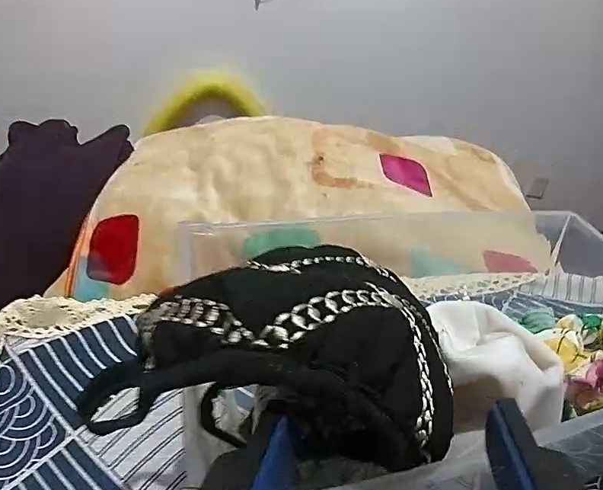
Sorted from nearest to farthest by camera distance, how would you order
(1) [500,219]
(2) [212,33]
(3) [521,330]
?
1. (3) [521,330]
2. (1) [500,219]
3. (2) [212,33]

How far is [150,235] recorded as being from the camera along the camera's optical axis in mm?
563

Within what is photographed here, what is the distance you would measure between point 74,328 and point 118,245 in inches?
12.04

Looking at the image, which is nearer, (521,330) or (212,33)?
(521,330)

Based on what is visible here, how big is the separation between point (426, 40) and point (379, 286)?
1.488 metres

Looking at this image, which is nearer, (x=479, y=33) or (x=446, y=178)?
(x=446, y=178)

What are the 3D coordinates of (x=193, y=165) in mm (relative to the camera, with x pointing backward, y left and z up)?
(-668, 159, 116)

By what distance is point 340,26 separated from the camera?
1353 mm

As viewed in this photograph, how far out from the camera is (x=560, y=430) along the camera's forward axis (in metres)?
0.132

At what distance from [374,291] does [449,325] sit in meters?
0.083

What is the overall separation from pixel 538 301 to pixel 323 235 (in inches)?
6.75

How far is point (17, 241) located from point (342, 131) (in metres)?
0.544

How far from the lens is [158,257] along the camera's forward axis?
0.552 meters

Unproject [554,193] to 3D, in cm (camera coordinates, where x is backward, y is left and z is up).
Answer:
(-177.4, -105.9, 24.2)

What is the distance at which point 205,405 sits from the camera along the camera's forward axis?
0.435 ft

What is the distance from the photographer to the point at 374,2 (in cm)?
132.0

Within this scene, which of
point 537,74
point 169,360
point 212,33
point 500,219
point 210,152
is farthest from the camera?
point 537,74

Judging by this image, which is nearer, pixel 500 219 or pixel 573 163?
pixel 500 219

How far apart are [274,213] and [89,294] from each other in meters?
0.256

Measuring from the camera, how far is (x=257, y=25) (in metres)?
1.328

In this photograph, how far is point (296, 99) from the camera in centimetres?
146.8

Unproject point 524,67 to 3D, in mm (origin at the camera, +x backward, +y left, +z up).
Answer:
(-1469, -767, 665)

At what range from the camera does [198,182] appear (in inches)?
25.29
